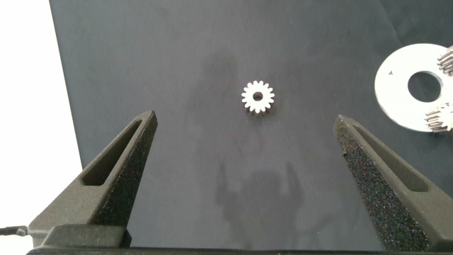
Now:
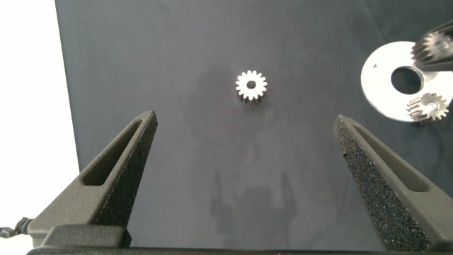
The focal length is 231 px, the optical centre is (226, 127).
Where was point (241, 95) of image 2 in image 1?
[248, 107]
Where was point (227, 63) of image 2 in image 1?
[232, 71]
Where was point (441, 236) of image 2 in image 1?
on the gripper
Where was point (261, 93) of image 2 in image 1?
[268, 106]
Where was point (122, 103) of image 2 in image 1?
[123, 115]
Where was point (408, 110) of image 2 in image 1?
[426, 119]
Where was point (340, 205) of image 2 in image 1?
[352, 220]
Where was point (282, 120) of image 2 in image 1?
[291, 132]
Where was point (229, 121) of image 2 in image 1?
[235, 133]
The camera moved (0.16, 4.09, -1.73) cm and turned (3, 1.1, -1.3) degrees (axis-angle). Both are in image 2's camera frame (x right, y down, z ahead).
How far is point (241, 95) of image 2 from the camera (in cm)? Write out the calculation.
In image 1: (248, 107)
Lens distortion: small
Without the rotation = (248, 107) rotated by (-3, -1.1, 1.3) degrees = (244, 120)
Shift in y = 120 - 95 = 25 px
Pixels from centre = 120 - 127 = -7 px
Depth = (focal length * move down - pixels from centre * move ahead) / shift = (231 * 4.09 - (-7) * (-1.73)) / 25 = (944.79 - 12.11) / 25 = 932.68 / 25 = 37.3 cm
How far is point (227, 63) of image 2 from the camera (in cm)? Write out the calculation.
In image 1: (232, 71)
Lens distortion: small
Without the rotation = (232, 71) rotated by (-3, -1.1, 1.3) degrees = (229, 84)
Shift in y = 84 - 63 = 21 px
Pixels from centre = 84 - 127 = -43 px
Depth = (focal length * move down - pixels from centre * move ahead) / shift = (231 * 4.09 - (-43) * (-1.73)) / 21 = (944.79 - 74.39) / 21 = 870.4 / 21 = 41.4 cm
